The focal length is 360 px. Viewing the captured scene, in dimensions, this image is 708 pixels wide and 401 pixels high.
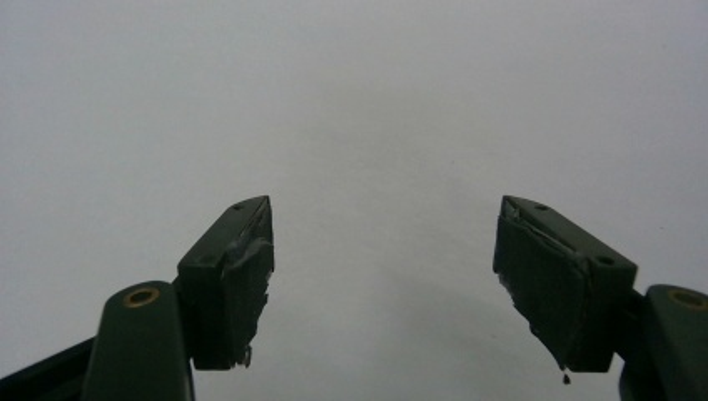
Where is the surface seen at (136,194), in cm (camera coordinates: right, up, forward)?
(-10.6, 0.3, 17.6)

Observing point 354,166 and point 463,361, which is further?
point 354,166

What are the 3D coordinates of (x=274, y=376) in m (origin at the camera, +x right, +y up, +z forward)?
(-0.030, -0.067, 0.136)

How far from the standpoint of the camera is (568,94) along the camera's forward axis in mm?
185

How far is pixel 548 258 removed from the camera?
75 mm

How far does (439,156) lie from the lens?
0.17 m

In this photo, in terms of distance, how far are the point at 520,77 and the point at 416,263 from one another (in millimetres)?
117

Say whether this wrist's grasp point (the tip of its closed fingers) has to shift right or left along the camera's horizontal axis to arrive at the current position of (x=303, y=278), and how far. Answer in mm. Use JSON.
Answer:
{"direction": "left", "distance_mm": 30}

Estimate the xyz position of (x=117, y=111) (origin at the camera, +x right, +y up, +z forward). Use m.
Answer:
(-0.131, 0.050, 0.201)

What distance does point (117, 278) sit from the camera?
158mm

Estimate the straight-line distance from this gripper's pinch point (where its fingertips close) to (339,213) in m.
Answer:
0.05

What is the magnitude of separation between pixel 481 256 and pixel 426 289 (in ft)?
0.09

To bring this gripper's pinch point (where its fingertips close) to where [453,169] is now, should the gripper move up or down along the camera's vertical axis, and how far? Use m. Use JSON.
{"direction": "up", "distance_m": 0.021}

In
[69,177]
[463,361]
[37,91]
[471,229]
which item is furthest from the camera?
[37,91]

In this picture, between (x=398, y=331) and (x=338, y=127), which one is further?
(x=338, y=127)

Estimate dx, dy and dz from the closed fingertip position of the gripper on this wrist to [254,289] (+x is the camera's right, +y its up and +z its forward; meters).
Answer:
(-0.032, -0.014, -0.028)

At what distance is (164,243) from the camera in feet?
0.54

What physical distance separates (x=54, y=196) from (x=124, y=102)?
62mm

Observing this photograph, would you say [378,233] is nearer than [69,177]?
Yes

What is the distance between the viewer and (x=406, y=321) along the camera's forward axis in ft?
0.47

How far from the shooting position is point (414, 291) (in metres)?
0.15

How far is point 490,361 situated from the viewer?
0.440 ft

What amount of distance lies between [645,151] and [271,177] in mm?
176

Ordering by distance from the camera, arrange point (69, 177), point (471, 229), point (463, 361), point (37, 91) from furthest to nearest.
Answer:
1. point (37, 91)
2. point (69, 177)
3. point (471, 229)
4. point (463, 361)

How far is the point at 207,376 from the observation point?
0.14m

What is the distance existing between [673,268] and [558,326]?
0.11m

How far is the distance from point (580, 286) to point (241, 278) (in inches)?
2.59
